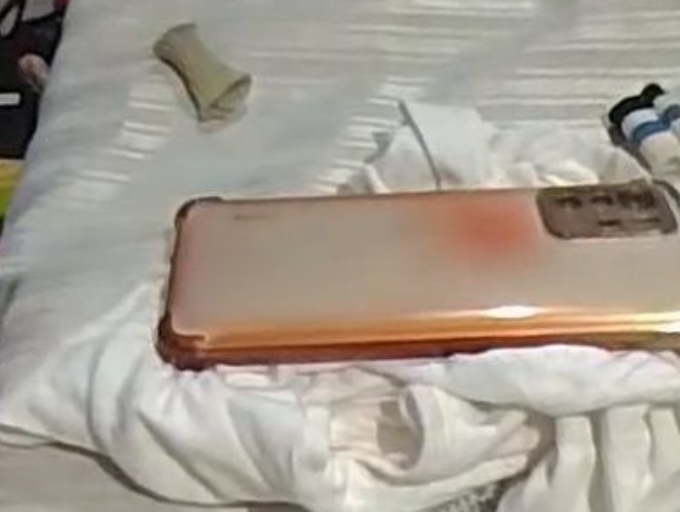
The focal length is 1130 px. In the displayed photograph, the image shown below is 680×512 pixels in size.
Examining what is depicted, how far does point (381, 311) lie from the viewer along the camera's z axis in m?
0.324

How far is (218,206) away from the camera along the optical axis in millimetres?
369

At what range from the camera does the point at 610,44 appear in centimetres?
44.0

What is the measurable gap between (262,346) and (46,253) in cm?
10.4

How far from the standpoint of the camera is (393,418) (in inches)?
12.49

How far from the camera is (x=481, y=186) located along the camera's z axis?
0.373 m

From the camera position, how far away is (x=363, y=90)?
1.446 feet

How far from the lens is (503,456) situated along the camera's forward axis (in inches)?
12.23

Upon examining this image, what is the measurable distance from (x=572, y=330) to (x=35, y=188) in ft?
0.691

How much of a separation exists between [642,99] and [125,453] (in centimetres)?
22.7

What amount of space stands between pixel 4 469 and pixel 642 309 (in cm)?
18.6

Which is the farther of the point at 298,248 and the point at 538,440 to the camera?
the point at 298,248

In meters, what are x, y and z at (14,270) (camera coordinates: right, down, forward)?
(-0.109, 0.005, 0.380)

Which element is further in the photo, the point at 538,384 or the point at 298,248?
the point at 298,248

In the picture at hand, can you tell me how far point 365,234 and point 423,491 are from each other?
0.086 m

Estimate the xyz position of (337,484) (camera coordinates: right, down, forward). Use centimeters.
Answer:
(-0.1, 5.9, 29.4)

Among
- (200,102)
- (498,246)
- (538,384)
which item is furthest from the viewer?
(200,102)

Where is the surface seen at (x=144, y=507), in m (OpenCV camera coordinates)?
(-0.055, 0.071, 0.318)

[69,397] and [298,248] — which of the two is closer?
[69,397]

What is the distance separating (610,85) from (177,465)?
22.8cm

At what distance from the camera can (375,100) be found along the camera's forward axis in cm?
43.3

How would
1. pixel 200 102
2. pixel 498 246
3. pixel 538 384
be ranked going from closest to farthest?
1. pixel 538 384
2. pixel 498 246
3. pixel 200 102

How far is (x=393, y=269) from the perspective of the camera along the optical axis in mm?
337
